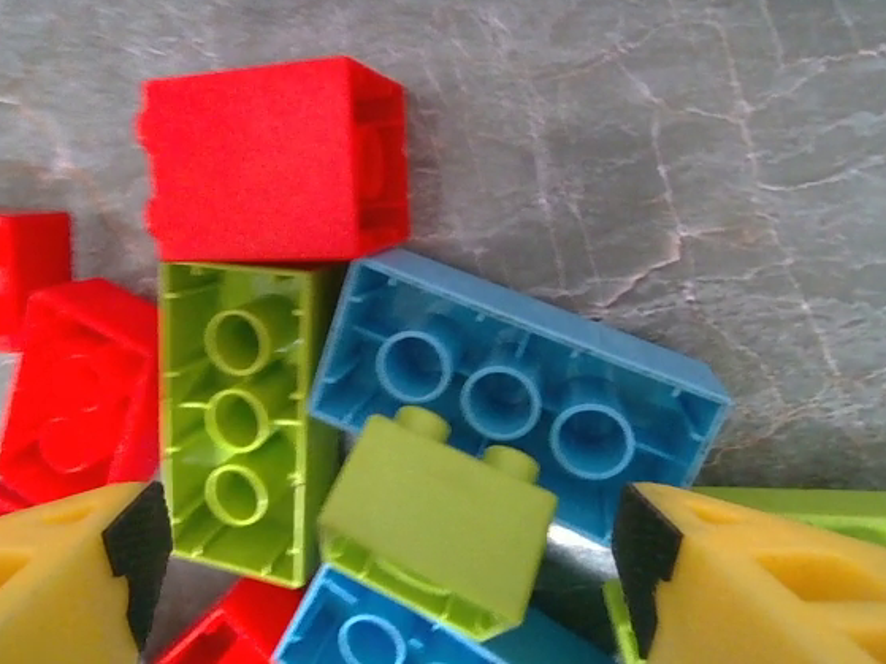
How far is the longer lime green brick located at x=238, y=419 from where the picture was taken?
Answer:
Approximately 12.5 cm.
Guess the length of the red brick located at x=270, y=157.
Answer:
Approximately 4.7 cm.
Estimate the red brick located at x=270, y=157's real width, not how big it looks in the image.
Answer:
Approximately 3.2 cm.
farther from camera: the small lime green brick located at x=438, y=522 or the light blue brick located at x=509, y=395?
Answer:
The light blue brick.
